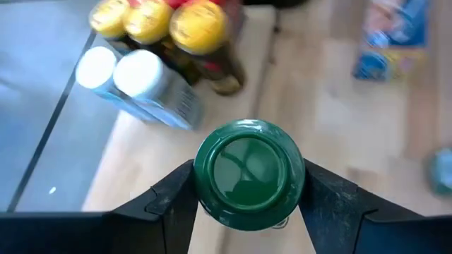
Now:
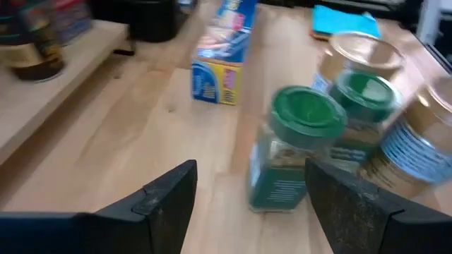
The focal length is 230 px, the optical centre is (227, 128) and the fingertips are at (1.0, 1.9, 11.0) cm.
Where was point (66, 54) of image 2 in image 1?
[243, 66]
